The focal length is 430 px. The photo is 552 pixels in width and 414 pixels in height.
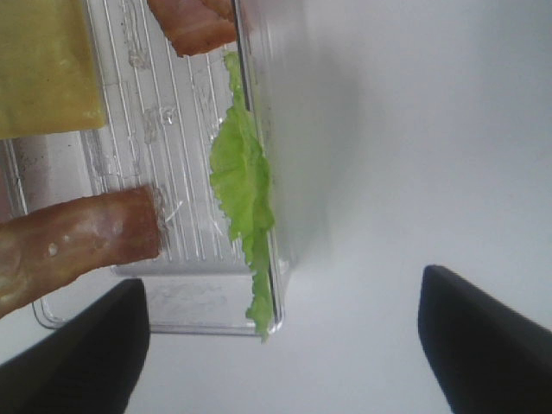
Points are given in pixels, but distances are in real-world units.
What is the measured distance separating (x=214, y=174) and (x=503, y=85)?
0.140 m

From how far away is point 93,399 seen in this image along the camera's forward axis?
9.0 centimetres

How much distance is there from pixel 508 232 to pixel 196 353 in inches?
7.14

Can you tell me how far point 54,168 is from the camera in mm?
257

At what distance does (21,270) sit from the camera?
0.206 meters

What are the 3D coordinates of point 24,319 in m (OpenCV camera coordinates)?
(-0.165, 0.073, 0.289)

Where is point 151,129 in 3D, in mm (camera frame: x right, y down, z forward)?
(-68, -43, 235)

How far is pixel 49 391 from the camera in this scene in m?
0.073

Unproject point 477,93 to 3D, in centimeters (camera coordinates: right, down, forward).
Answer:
(8.7, -4.9, 18.7)

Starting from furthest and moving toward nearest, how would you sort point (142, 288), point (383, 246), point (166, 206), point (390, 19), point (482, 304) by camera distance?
point (166, 206) → point (383, 246) → point (390, 19) → point (142, 288) → point (482, 304)

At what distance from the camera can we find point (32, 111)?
21.4cm

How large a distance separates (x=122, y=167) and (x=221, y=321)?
0.344 ft

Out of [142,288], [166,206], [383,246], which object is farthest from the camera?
[166,206]

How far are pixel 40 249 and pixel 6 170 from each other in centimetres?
6.9

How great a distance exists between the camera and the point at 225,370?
25.9 cm

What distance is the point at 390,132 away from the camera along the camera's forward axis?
20.1 cm

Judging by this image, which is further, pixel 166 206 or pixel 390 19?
pixel 166 206

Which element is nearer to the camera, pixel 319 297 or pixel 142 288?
pixel 142 288

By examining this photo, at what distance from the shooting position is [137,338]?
11.3 centimetres

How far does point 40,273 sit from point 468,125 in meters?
0.213

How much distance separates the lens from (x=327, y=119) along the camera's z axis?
20.7 cm

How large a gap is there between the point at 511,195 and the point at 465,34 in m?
0.073

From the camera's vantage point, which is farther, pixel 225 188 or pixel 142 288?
pixel 225 188
